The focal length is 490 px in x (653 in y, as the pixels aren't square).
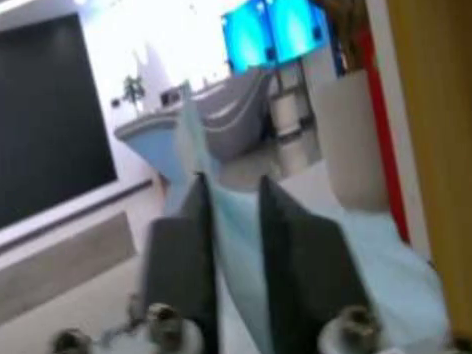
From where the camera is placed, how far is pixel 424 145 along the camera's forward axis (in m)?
0.51

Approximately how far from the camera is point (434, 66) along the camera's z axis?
517 mm

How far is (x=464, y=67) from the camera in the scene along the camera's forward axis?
54.5 centimetres

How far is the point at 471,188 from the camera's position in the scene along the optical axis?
1.782 feet

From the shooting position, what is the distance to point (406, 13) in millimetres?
501

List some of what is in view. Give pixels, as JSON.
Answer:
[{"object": "mask", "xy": [382, 280]}]

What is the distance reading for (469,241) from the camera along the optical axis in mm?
538
